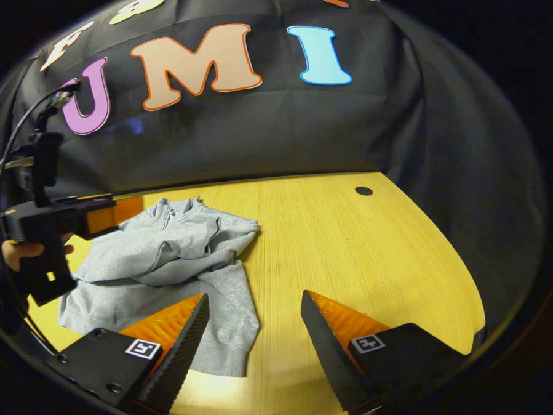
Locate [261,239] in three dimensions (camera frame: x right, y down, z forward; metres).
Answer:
(-0.032, 0.076, 0.410)

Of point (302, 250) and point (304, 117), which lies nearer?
point (302, 250)

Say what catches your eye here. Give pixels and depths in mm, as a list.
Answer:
- yellow wooden table [361, 252]: 356 mm
- grey zip-neck garment [164, 258]: 304 mm

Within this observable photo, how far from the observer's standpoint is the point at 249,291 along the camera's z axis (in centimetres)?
28.6

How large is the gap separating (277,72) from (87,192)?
2.962ft

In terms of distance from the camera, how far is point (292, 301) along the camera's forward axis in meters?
0.276

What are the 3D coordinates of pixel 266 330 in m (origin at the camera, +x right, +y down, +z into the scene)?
(-0.009, 0.198, 0.232)

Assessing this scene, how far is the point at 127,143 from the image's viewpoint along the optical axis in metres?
0.494

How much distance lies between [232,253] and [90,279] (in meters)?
0.338

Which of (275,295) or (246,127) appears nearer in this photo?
(275,295)

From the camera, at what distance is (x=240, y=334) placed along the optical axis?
0.218 metres

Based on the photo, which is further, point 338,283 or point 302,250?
point 302,250

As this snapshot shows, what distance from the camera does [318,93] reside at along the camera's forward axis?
0.497 meters

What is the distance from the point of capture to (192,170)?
2.001ft

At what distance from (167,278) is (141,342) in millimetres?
273

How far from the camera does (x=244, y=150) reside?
58.8 centimetres

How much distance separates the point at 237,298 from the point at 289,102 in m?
0.572

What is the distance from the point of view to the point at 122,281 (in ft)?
0.920
